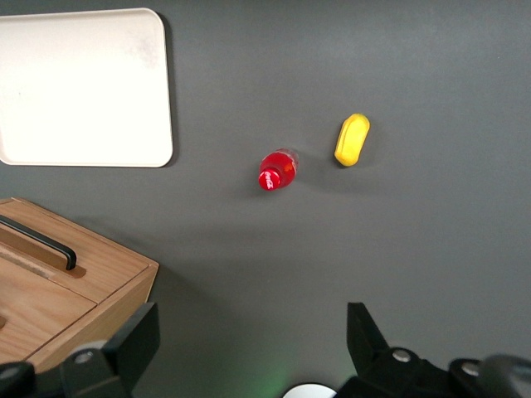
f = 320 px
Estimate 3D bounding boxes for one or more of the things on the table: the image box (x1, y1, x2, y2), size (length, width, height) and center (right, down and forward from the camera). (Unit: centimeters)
- red bottle: [258, 148, 299, 191], [4.3, 4.1, 18.3], [2.6, -5.2, 46.7] cm

